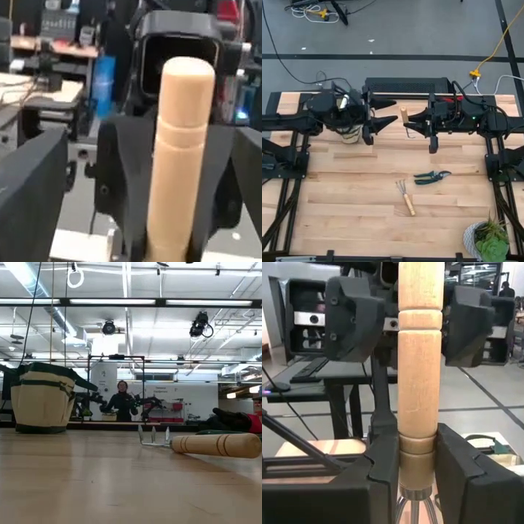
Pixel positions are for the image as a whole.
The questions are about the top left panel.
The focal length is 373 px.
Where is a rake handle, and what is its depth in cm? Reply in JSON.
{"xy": [175, 160], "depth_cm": 12.3}
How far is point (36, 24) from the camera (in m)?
4.975
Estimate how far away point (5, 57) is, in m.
3.186
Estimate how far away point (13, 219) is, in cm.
6.7
